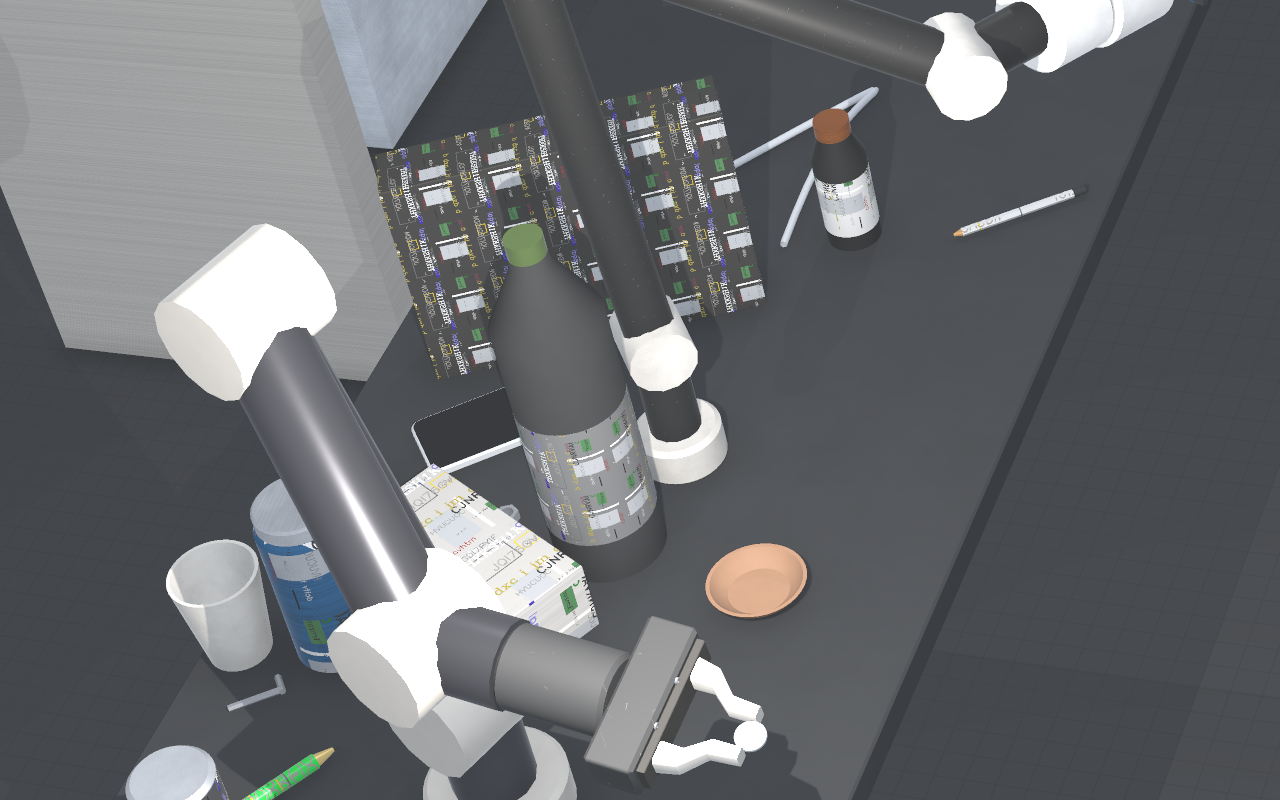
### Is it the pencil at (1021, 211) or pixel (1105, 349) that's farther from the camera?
pixel (1105, 349)

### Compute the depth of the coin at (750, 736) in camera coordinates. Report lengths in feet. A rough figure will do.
8

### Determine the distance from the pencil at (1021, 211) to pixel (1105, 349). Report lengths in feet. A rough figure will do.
3

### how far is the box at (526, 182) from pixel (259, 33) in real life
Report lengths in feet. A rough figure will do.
3

